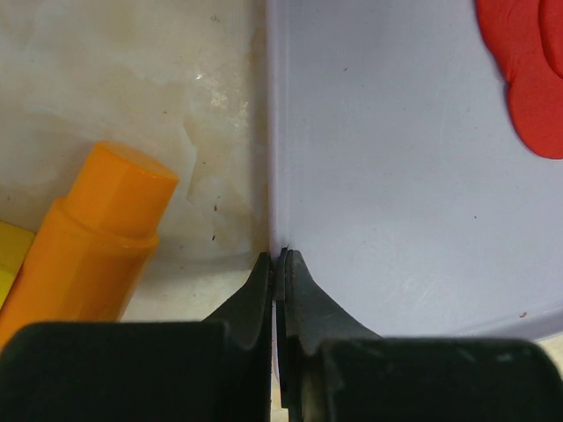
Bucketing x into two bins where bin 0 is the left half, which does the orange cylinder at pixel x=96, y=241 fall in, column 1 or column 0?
Column 0
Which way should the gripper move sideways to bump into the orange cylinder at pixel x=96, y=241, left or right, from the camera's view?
Left
